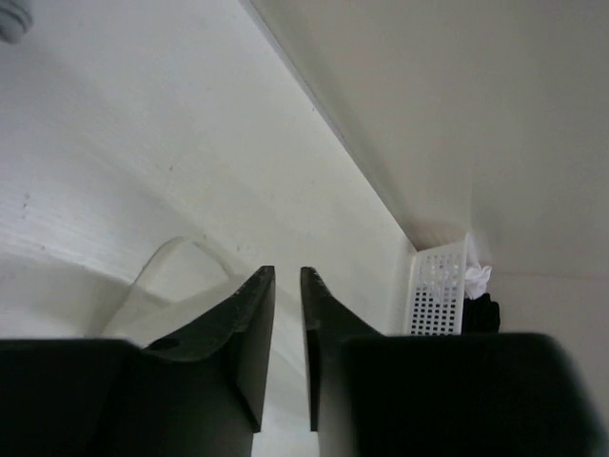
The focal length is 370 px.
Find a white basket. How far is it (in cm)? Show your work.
Location: (436, 286)
Edges: (409, 284), (463, 288)
Size in the image = √((463 − 409)² + (288 − 284)²) = 54 px
Actual size ≈ 10.2 cm
Distance = focal length × actual size ÷ size in the image = 370 × 10.2 ÷ 54 = 69.9 cm
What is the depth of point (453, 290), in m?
0.66
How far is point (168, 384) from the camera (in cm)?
4.3
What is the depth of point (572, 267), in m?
0.72
